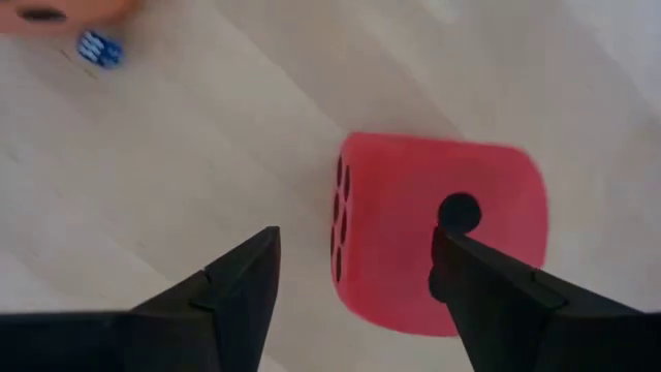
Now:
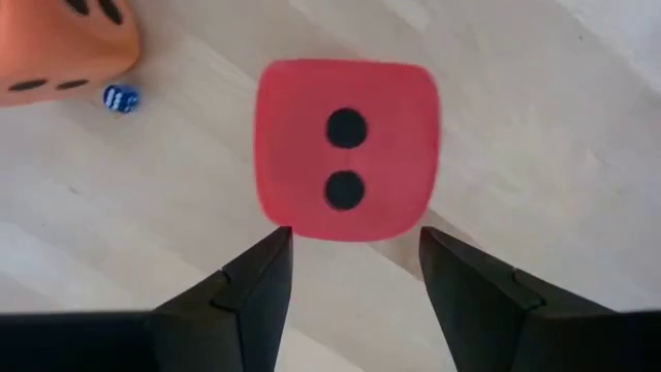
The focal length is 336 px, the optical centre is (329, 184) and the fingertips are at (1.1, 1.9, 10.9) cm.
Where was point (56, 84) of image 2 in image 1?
[21, 8]
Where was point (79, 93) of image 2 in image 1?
[48, 32]
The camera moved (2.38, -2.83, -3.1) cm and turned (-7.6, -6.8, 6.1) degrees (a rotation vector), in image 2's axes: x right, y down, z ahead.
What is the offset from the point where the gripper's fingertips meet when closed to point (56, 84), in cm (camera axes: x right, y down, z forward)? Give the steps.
Match in image 1: (21, 8)
Lens distortion: small
With the camera's turn undone = (21, 8) rotated by (7.6, 6.8, -6.1) degrees = (51, 0)
Disparity in y = 0 − 84 = -84 px
Pixels from centre = 0 − 184 = -184 px
Depth = (focal length × move down − pixels from centre × move ahead) ÷ disparity = (336 × (-2.83) − (-184) × (-3.1)) ÷ (-84) = (-950.88 − 570.4) ÷ (-84) = -1521.28 ÷ (-84) = 18.1 cm
Right of the camera ≈ -14.9 cm
Down from the camera ≈ -5.4 cm
From the fingertips = (right, down, depth) − fingertips = (-14.9, -5.4, 18.1) − (1.1, 1.9, 10.9) = (-16.0, -7.3, 7.2) cm
Is that point where the fingertips would close? no
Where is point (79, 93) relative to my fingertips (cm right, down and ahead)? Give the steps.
Match in image 1: (48, 32)
Lens distortion: small
With the camera's turn undone = (48, 32) rotated by (7.6, 6.8, -6.1) degrees = (79, 21)
Disparity in y = 21 − 93 = -72 px
Pixels from centre = 21 − 184 = -163 px
Depth = (focal length × move down − pixels from centre × move ahead) ÷ disparity = (336 × (-2.83) − (-163) × (-3.1)) ÷ (-72) = (-950.88 − 505.3) ÷ (-72) = -1456.18 ÷ (-72) = 20.2 cm
Right of the camera ≈ -15.2 cm
Down from the camera ≈ -5.5 cm
From the fingertips = (right, down, depth) − fingertips = (-15.2, -5.5, 20.2) − (1.1, 1.9, 10.9) = (-16.3, -7.4, 9.3) cm
Is that point where the fingertips would close? no
